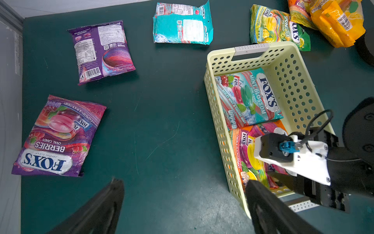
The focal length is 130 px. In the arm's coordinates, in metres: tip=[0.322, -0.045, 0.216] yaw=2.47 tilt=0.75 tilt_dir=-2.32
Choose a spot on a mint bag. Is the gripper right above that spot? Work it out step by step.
Mint bag: at (249, 97)
Going straight down, the gripper lands at: (178, 165)
Offset right in the picture ≈ 0.171 m
Offset up in the picture ≈ 0.146 m
Picture right, in the arm's axes = (cos(yaw), sin(yaw)) = (cos(2.47), sin(2.47)) = (-0.783, 0.622)
Picture up, in the arm's axes = (-sin(yaw), cos(yaw)) = (-0.622, -0.783)
Move = offset right × picture right + offset up × picture up = 0.171 × (-0.783, 0.622) + 0.146 × (-0.622, -0.783) = (-0.225, -0.008) m
New position = tip + move = (0.322, -0.045) + (-0.225, -0.008) = (0.097, -0.053) m
Length of the move = √((-0.225)² + (-0.008)²) = 0.225 m
Lined up (within 0.02 m)? 0.225 ≥ 0.02, so no
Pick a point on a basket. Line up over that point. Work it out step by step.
Basket: at (287, 66)
Going straight down, the gripper lands at: (178, 165)
Offset right in the picture ≈ 0.259 m
Offset up in the picture ≈ 0.209 m
Picture right, in the arm's axes = (cos(yaw), sin(yaw)) = (cos(2.47), sin(2.47)) = (-0.783, 0.622)
Picture up, in the arm's axes = (-sin(yaw), cos(yaw)) = (-0.622, -0.783)
Move = offset right × picture right + offset up × picture up = 0.259 × (-0.783, 0.622) + 0.209 × (-0.622, -0.783) = (-0.333, -0.003) m
New position = tip + move = (0.322, -0.045) + (-0.333, -0.003) = (-0.011, -0.048) m
Length of the move = √((-0.333)² + (-0.003)²) = 0.333 m
Lined up before the move (within 0.02 m)? 0.333 ≥ 0.02, so no
